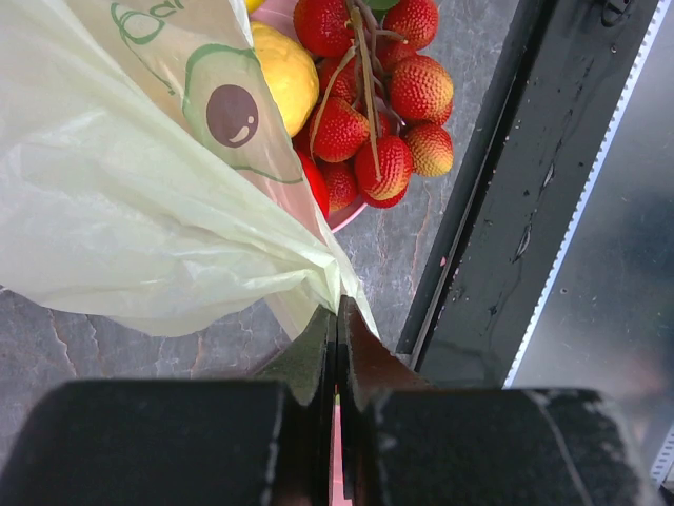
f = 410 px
1. what sideways move puts the gripper in line with the plastic bag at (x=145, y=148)?
1: left 73 mm
2: right 73 mm
1
2. Measured only along the gripper's pointing direction, how far away from the fingertips is the plastic bag?
1: 92 mm
2: 50 mm
3: 315 mm
4: 170 mm
2
